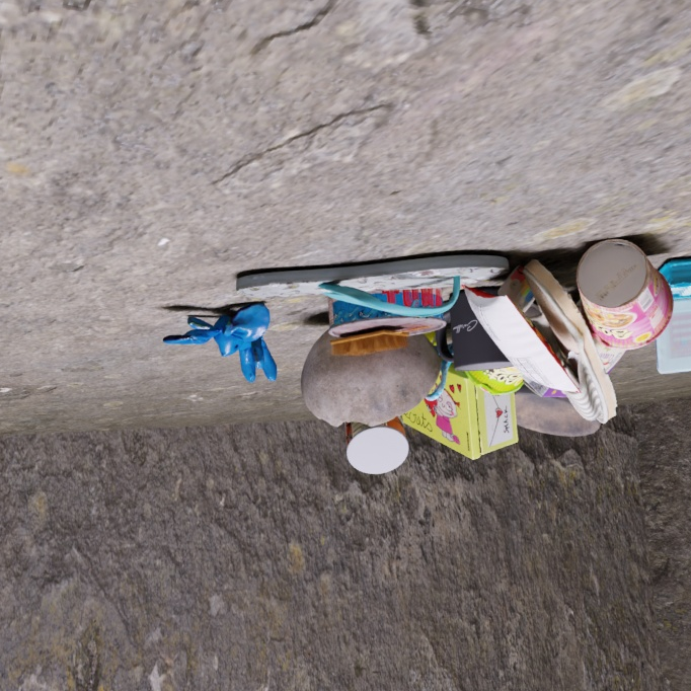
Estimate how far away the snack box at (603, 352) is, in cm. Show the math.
Edge pixels: (536, 394), (620, 349)
Physical size parallel to the image plane ≈ 12.1 cm
Size in the image = √((620 - 536)² + (394 - 349)²) = 95 px
Focal length ≈ 930 px
Distance from the camera = focal length × physical size / size in the image = 930 × 12.1 / 95 = 118.5 cm
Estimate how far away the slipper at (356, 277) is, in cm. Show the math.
Edge pixels: (241, 294), (509, 268)
Physical size parallel to the image plane ≈ 26.7 cm
Size in the image = √((509 - 241)² + (294 - 268)²) = 269 px
Distance from the camera = focal length × physical size / size in the image = 930 × 26.7 / 269 = 92.3 cm
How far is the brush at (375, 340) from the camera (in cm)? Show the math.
Edge pixels: (331, 348), (411, 333)
Physical size parallel to the image plane ≈ 9.1 cm
Size in the image = √((411 - 331)² + (348 - 333)²) = 81 px
Distance from the camera = focal length × physical size / size in the image = 930 × 9.1 / 81 = 104.5 cm
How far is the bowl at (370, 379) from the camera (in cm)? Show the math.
Edge pixels: (300, 377), (437, 380)
Physical size parallel to the image plane ≈ 16.9 cm
Size in the image = √((437 - 300)² + (380 - 377)²) = 137 px
Distance from the camera = focal length × physical size / size in the image = 930 × 16.9 / 137 = 114.7 cm
